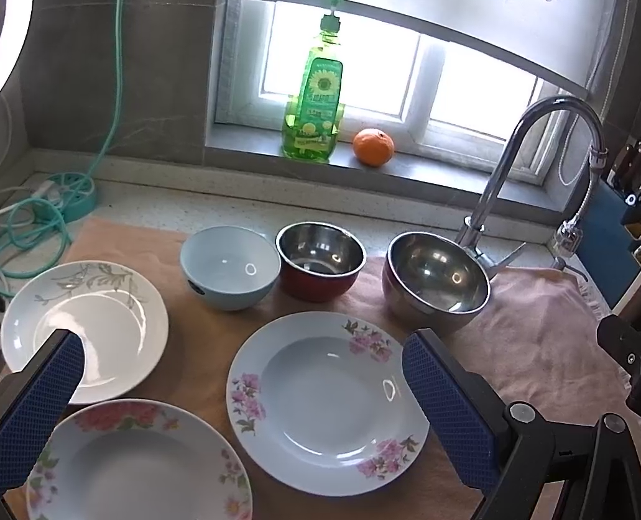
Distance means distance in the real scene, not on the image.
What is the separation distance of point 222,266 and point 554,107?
1.615 ft

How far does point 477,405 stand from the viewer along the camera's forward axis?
7.9cm

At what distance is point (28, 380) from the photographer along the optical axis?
6.9cm

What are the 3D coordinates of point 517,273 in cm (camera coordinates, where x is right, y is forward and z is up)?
(35.0, 61.1, -3.2)

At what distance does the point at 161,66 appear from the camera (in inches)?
19.62

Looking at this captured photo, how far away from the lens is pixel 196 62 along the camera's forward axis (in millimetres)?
504

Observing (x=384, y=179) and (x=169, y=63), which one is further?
(x=384, y=179)

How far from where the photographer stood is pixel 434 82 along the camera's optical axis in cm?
68.2

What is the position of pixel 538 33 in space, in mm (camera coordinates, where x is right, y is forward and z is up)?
(458, 565, 414)

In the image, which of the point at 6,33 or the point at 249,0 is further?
the point at 249,0

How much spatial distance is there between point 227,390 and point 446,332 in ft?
0.87

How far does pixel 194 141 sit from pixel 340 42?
29.3 cm

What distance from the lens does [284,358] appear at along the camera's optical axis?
0.38m

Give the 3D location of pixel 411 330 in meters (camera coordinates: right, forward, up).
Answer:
(0.114, 0.457, -0.087)

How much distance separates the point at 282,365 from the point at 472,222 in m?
0.37

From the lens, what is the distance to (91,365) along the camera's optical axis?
0.32m

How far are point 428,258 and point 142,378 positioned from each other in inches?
14.86

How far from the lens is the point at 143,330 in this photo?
0.36 metres

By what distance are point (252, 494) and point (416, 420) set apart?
0.17 m

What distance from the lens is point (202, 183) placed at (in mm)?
632

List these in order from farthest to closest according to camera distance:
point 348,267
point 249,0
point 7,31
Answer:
point 249,0 → point 348,267 → point 7,31

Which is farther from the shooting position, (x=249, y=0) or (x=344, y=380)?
(x=249, y=0)

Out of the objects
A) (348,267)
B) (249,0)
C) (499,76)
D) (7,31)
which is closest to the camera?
(7,31)
